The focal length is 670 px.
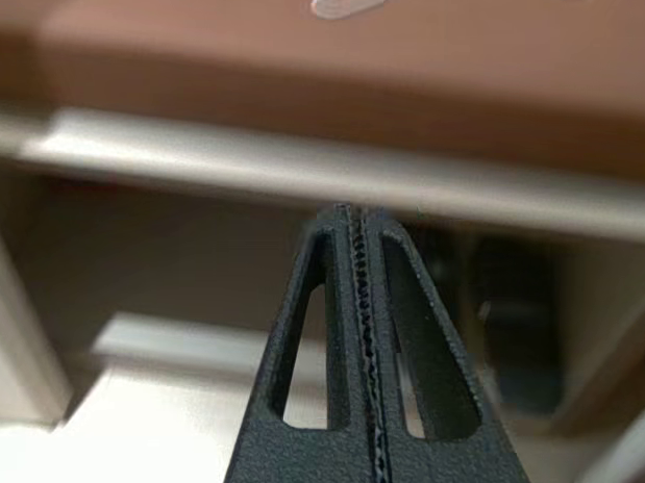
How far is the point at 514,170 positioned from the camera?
0.61 meters

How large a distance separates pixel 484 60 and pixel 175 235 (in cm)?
57.2

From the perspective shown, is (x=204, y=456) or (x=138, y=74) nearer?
(x=138, y=74)

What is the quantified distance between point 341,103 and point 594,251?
39.0 cm

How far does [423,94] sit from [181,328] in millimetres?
503

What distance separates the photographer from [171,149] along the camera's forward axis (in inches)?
24.09

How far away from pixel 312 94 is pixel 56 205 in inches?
23.47

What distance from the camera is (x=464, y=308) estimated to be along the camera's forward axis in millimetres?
925

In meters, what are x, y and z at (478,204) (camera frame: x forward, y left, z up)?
(0.594, -0.135, 0.032)

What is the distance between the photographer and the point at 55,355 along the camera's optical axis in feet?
2.92

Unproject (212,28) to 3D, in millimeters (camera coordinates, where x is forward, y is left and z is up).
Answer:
(576, 96, 182)

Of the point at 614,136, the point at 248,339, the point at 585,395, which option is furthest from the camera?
the point at 248,339

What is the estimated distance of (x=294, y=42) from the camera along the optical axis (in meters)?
0.57

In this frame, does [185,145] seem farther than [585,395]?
No

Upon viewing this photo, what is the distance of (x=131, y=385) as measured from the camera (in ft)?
2.96

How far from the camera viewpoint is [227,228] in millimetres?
1010

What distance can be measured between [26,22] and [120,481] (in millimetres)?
553

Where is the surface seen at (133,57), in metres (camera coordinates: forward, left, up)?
(0.574, 0.163, 0.158)

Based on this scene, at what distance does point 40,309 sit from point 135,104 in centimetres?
42.8

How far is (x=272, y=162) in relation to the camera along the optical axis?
2.000 feet

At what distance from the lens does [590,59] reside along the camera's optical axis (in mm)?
579

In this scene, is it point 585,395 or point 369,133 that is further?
point 585,395

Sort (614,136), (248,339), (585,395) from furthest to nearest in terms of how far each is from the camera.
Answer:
(248,339) > (585,395) > (614,136)
